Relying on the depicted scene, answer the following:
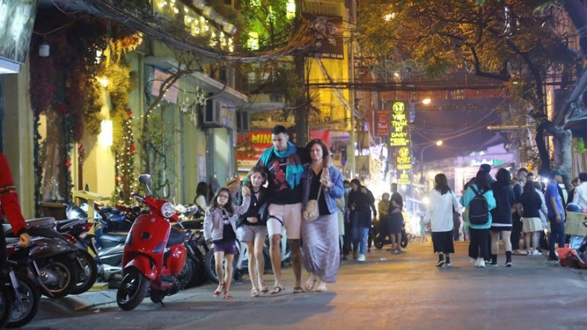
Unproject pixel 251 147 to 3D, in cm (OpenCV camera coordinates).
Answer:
(-165, -67, 3381)

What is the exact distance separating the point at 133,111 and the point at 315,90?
837 inches

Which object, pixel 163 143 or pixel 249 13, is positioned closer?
pixel 163 143

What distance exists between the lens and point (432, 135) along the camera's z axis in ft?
227

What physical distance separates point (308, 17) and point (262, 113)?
14.6 ft

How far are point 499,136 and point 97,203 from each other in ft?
179

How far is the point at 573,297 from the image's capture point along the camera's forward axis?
10102 mm

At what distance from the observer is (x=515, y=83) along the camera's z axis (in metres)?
25.0

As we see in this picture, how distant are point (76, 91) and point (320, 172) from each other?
609cm

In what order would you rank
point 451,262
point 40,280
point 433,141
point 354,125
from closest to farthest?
point 40,280, point 451,262, point 354,125, point 433,141

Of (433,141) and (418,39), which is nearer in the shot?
(418,39)

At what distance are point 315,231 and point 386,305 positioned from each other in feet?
7.02

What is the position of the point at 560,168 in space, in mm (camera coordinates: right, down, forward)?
(6494, 81, 21125)

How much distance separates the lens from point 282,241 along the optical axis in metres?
16.9

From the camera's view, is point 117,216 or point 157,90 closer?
point 117,216

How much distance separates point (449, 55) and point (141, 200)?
47.4ft

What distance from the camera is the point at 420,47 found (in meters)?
23.1

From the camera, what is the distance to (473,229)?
15891 mm

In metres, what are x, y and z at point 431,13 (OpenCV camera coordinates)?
(3.50, -3.85, 22.09)

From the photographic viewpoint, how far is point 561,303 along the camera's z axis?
31.5 ft

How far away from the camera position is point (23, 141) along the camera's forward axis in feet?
46.2

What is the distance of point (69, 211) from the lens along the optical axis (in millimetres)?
13617

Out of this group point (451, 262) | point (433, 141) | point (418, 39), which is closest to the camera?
point (451, 262)
